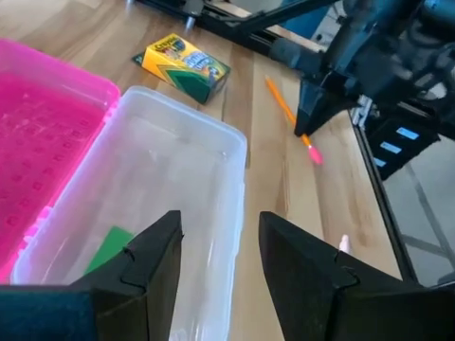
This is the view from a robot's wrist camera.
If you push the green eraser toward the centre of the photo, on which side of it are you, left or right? left
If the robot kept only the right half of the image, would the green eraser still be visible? no
